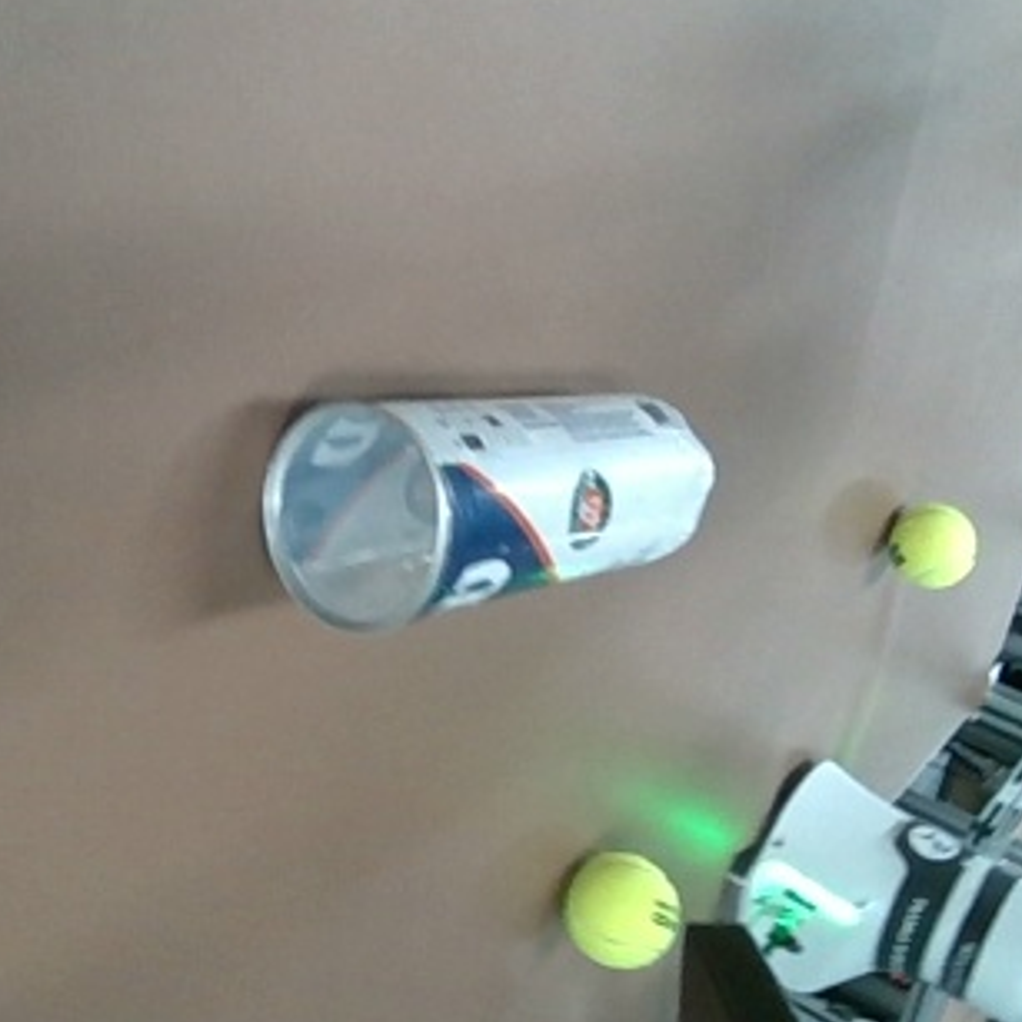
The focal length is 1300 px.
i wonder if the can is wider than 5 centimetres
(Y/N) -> Y
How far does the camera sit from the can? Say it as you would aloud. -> Forty-two centimetres
